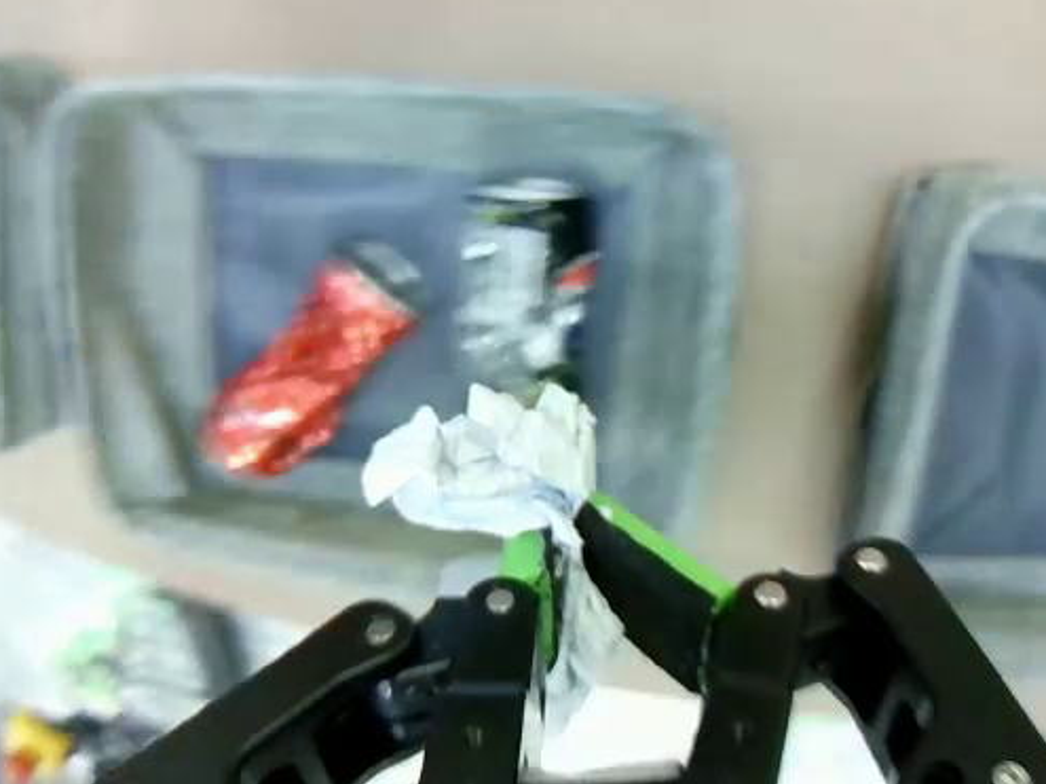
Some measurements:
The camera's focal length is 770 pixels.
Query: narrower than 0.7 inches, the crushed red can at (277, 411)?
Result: nope
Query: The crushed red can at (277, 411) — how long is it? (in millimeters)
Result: Roughly 134 millimeters at its longest.
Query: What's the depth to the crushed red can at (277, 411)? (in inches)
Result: Its depth is about 13.8 inches.
